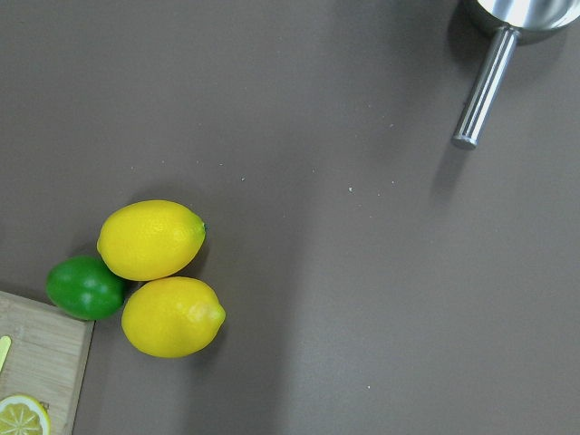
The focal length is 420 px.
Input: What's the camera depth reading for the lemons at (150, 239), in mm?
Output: 334 millimeters
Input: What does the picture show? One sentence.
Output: Two yellow lemons and a green fruit sit on a grey surface, with a board holding a cut citrus slice at the lower left and a metal scoop at the upper right.
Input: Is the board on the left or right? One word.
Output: Left
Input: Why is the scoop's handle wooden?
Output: It isn't; it's shiny metal.
